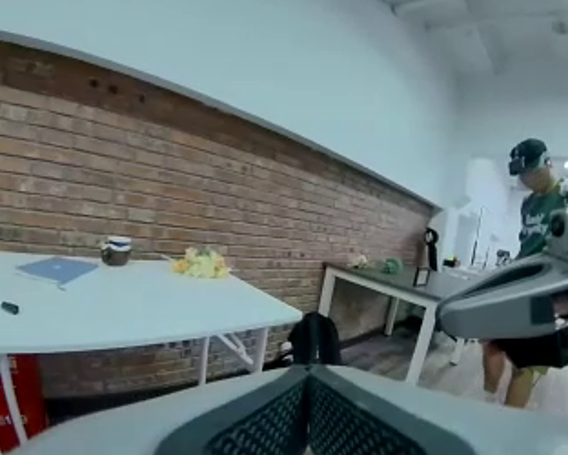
**i need the depth for the point at [361, 286]
Roughly is fine. Spell it out.**
Two hundred seventeen centimetres.

**the depth at the point at [261, 139]? Roughly is fine. Spell it out.**
One hundred forty centimetres.

**The point at [374, 121] or the point at [505, 217], which one's closer?**
The point at [374, 121].

